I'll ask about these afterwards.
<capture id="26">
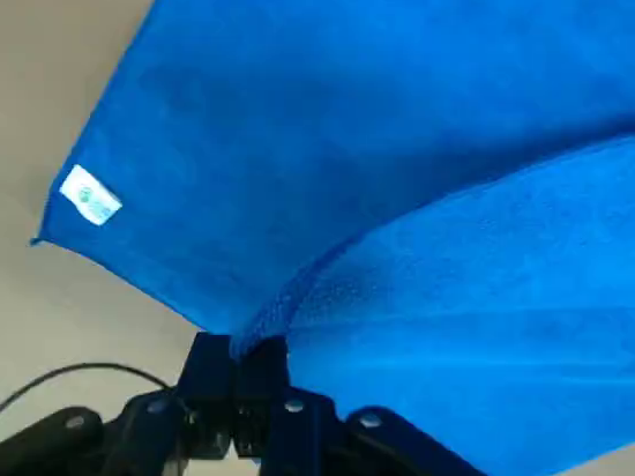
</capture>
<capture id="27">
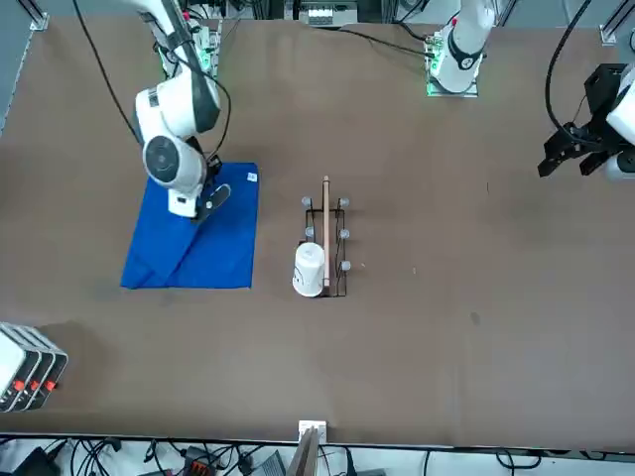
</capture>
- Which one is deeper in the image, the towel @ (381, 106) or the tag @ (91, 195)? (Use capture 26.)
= tag
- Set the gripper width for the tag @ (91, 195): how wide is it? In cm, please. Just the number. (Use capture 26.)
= 4
